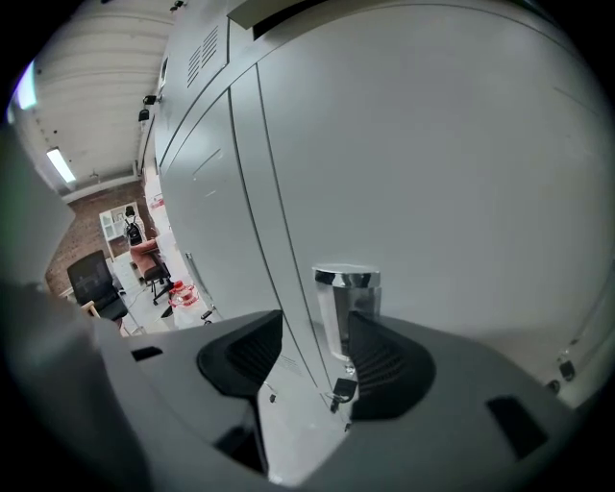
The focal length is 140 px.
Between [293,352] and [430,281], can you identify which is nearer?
[430,281]

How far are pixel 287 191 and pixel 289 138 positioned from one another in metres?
0.029

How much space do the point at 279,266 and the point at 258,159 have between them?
7.5cm

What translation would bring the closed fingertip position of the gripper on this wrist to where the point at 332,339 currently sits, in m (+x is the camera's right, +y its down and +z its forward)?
(0.024, 0.027, 0.000)

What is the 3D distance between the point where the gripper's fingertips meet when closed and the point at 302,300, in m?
0.008

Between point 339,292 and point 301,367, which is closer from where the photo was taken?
point 339,292

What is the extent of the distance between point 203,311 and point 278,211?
0.844 m

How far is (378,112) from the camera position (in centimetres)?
4.5

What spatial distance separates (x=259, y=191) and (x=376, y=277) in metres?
0.092

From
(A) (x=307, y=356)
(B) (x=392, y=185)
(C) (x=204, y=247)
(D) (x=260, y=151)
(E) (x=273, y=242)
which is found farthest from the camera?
(C) (x=204, y=247)

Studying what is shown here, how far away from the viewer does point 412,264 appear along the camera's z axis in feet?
0.202

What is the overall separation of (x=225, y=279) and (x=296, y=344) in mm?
117

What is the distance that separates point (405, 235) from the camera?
59mm

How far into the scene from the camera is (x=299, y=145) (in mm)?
67

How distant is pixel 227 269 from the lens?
0.502 feet

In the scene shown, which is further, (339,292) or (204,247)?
(204,247)

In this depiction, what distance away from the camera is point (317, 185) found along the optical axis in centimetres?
7.1

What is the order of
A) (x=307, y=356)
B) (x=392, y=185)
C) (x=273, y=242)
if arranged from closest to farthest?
(x=392, y=185) < (x=273, y=242) < (x=307, y=356)

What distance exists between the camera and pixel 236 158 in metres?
0.087

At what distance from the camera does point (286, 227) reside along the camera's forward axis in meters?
0.090

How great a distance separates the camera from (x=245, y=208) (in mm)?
101

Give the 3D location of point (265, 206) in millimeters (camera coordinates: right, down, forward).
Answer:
(-30, -24, 92)

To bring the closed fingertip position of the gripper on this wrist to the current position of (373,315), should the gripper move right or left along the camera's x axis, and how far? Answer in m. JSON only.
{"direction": "right", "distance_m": 0.052}

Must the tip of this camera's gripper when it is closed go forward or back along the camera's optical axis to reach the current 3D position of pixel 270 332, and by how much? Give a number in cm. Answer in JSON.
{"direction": "back", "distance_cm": 2.6}

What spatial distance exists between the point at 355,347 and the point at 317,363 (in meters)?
0.095

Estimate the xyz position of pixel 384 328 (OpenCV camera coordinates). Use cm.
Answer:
(3.8, 4.4, 6.4)

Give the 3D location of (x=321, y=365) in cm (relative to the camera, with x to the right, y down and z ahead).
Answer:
(1.2, 14.3, 13.9)
